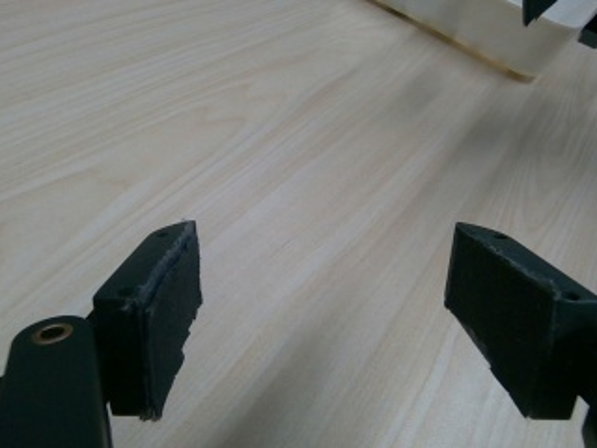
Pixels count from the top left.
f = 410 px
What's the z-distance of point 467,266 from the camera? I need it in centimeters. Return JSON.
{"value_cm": 9.6}
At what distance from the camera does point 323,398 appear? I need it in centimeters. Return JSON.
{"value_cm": 14.7}
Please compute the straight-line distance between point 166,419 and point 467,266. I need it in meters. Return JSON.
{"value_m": 0.106}
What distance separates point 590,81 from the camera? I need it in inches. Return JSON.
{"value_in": 15.2}
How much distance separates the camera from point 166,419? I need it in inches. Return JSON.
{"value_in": 5.2}
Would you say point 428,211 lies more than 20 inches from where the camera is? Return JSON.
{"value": false}
